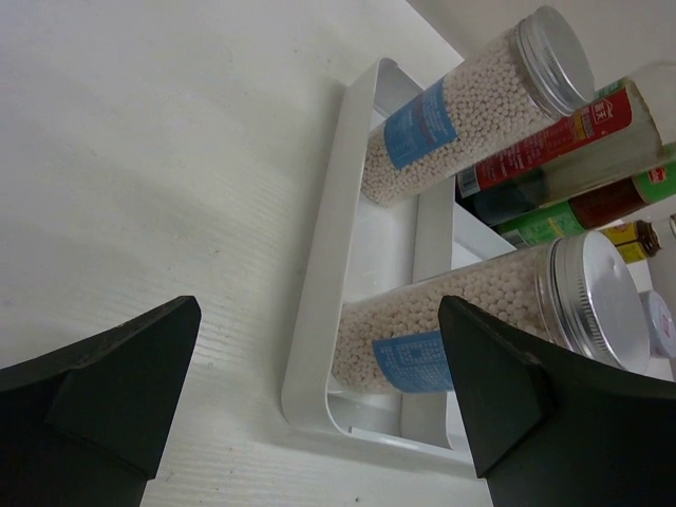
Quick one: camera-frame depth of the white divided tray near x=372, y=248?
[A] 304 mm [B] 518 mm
[A]
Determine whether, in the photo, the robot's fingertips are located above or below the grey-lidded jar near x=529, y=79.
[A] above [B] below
[B]
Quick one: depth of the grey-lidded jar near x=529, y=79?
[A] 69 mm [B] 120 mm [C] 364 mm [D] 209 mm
[D]
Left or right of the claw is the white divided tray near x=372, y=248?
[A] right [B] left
[A]
